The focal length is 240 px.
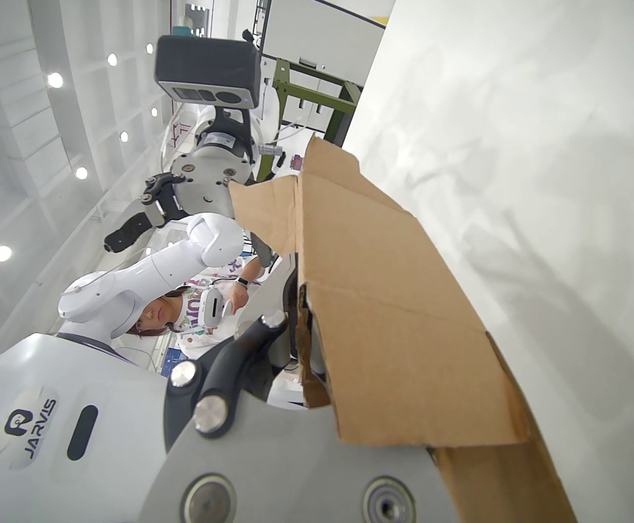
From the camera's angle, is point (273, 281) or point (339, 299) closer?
point (339, 299)

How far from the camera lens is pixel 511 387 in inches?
2.89

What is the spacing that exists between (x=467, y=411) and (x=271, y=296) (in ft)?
0.24

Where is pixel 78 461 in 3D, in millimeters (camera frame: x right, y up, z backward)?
(-311, -288, -267)

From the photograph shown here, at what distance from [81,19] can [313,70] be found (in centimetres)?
508.5

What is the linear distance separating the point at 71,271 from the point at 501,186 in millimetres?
5702

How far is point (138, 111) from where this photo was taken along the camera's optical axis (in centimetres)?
488.8

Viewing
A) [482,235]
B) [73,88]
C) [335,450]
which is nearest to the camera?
[335,450]

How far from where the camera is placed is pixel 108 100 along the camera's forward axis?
13.486 feet

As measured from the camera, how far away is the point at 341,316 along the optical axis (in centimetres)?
6.5

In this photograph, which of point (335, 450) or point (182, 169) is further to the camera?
point (182, 169)

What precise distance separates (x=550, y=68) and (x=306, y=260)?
23.4cm

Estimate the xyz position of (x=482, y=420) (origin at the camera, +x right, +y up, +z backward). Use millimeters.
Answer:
(48, -49, -61)

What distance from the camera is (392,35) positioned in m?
0.37

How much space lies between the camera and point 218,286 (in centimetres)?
96.1

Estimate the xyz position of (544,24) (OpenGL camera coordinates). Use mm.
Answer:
(179, 169, -153)

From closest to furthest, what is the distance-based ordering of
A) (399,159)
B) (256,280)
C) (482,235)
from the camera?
1. (482,235)
2. (399,159)
3. (256,280)

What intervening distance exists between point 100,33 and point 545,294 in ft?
20.31

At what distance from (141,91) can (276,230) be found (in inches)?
269.07

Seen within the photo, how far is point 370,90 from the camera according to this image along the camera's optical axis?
1.425 feet

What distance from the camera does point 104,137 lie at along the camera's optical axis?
4.20 meters

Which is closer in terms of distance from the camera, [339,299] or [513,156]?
[339,299]

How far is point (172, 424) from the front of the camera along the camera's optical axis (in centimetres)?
5.7
